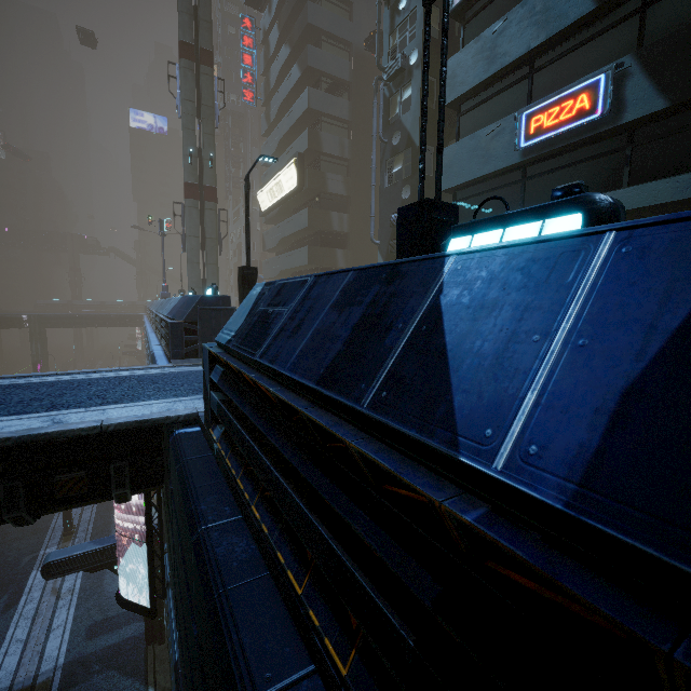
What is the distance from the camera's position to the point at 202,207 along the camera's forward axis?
24.6 m

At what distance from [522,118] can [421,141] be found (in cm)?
786

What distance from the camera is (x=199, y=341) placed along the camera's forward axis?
10867 mm

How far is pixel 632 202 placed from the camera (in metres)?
8.00

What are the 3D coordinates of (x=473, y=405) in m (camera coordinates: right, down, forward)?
(0.41, 0.19, 1.11)

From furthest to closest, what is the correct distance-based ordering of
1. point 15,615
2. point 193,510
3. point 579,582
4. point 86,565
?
1. point 15,615
2. point 86,565
3. point 193,510
4. point 579,582

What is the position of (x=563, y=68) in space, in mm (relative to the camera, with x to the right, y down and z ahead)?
(5962, -7590, 9469)

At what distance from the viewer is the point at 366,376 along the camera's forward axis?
1.62 metres

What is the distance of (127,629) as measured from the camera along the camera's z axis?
14.7 metres

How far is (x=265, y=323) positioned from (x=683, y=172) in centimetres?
979

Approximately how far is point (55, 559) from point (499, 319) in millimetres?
16858

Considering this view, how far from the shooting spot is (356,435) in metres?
1.47

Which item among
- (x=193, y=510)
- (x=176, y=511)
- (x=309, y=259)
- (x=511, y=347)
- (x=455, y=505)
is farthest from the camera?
(x=309, y=259)

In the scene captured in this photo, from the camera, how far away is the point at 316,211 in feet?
92.5

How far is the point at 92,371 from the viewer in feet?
28.2

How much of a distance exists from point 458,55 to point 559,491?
51.5 feet

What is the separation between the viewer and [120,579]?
1739 centimetres

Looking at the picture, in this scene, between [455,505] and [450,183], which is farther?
[450,183]

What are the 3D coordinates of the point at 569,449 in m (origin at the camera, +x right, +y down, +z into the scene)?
(0.55, 0.25, 0.84)

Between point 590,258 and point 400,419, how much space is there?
0.84 meters

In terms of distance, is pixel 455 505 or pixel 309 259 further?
pixel 309 259

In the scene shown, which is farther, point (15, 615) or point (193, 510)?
point (15, 615)

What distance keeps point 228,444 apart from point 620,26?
1265 centimetres
